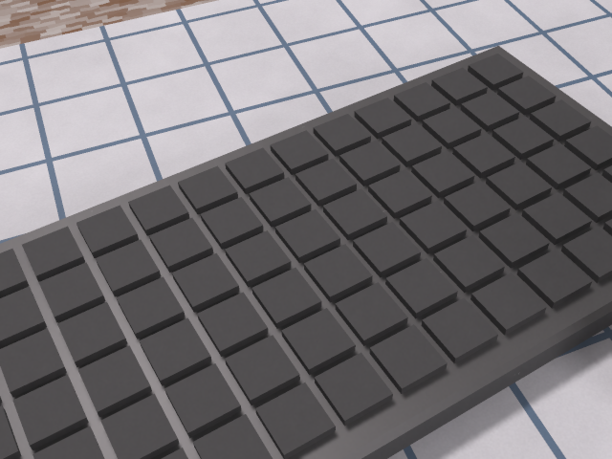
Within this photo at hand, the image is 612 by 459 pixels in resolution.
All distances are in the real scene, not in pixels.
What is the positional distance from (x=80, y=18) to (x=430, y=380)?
2.154m

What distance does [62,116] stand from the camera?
1.059 feet

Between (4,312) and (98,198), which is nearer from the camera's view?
(4,312)

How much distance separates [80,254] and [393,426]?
0.381 feet

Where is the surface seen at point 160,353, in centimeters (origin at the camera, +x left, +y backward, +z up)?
(4.3, -21.9, -3.6)

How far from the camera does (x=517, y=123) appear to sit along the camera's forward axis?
28.6 centimetres

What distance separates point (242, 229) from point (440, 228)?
2.62 inches

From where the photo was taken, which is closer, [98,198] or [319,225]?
[319,225]

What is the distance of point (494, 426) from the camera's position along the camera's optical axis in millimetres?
219

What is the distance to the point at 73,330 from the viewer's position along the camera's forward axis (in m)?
0.225

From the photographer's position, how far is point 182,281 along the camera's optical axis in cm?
23.7

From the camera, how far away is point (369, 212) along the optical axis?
0.838 ft

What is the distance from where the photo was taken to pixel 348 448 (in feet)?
0.656

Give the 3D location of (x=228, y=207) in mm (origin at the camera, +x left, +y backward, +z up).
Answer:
(27, -259, 8)

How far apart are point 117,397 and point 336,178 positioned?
10.8 cm

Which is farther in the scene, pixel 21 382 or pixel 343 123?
pixel 343 123

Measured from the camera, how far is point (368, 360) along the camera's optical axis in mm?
219

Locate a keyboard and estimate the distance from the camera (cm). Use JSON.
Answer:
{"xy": [317, 281], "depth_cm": 23.5}
